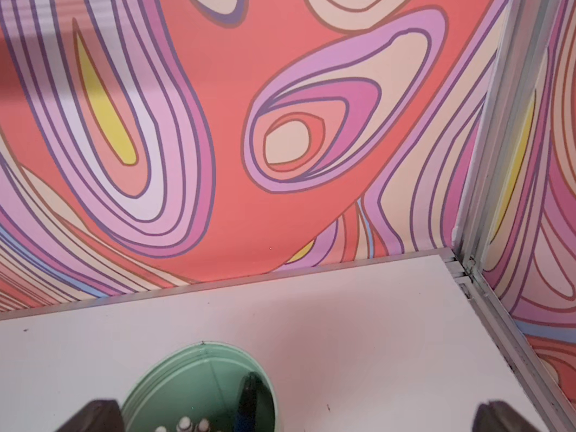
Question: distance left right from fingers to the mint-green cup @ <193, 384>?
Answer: Best guess: 8.5 centimetres left.

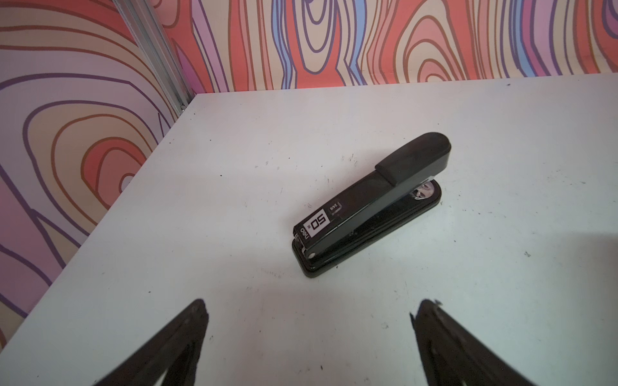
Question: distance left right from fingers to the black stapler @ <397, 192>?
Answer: Best guess: 7.0 centimetres right.

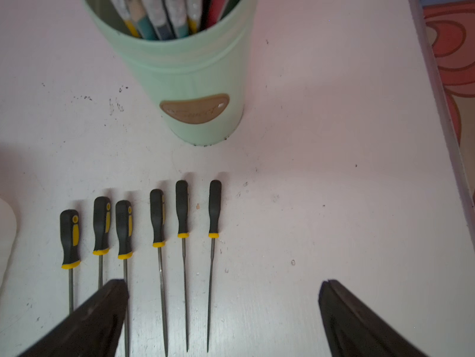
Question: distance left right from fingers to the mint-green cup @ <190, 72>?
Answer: Best guess: 2.4 centimetres left.

